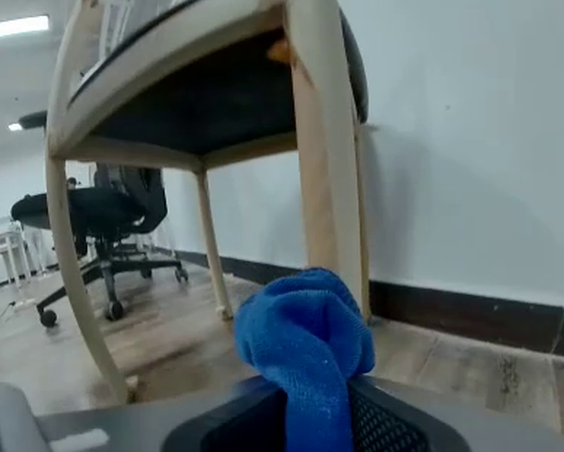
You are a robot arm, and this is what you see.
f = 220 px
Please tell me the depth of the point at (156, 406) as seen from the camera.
Approx. 5.9 cm
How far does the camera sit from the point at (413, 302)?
Approx. 34.8 cm
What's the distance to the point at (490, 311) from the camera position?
Approx. 23.8 cm
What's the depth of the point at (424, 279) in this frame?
Approx. 33.6 cm
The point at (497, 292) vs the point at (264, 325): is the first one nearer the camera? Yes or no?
No
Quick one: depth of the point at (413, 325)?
Approx. 34.6 cm
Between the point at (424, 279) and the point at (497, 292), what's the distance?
Approx. 12.9 cm
